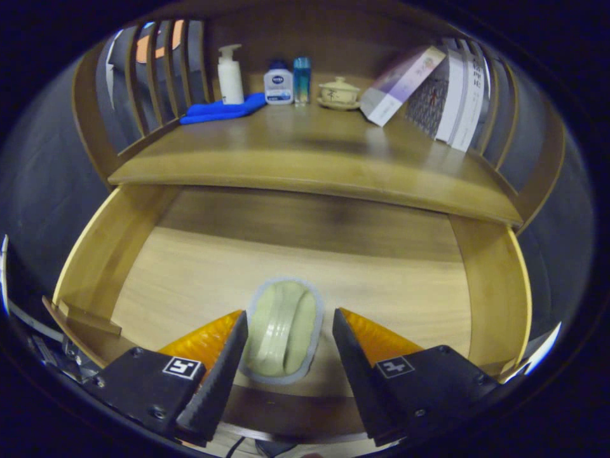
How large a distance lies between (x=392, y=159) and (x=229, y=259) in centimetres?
22.8

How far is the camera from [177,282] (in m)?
0.206

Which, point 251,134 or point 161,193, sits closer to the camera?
point 251,134

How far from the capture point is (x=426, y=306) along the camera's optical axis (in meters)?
0.195

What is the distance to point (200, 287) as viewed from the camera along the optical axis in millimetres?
204

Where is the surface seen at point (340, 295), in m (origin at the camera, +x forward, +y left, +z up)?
(0.209, -0.039, -0.082)

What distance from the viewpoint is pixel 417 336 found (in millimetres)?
169

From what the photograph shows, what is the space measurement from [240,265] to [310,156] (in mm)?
159

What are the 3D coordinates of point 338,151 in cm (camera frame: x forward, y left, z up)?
(19.2, -3.5, 8.9)

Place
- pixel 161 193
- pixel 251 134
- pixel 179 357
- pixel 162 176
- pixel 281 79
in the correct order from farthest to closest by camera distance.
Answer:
pixel 281 79
pixel 161 193
pixel 251 134
pixel 162 176
pixel 179 357

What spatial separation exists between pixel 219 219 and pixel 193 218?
44 mm

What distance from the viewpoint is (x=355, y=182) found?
0.503 ft

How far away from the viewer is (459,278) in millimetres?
220

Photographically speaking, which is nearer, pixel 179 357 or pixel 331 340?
pixel 179 357

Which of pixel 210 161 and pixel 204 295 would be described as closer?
pixel 210 161

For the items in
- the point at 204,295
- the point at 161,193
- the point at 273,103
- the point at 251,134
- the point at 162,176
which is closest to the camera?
the point at 162,176

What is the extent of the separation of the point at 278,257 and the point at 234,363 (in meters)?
0.161

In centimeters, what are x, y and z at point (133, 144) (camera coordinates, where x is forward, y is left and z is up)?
(19.5, 25.4, 15.0)

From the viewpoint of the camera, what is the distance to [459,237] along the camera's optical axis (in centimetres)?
25.3

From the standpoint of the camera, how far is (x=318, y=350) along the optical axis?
0.539 feet

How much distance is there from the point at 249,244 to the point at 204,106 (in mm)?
304

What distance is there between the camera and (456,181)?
17.4 centimetres

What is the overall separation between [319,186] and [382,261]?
0.147 m
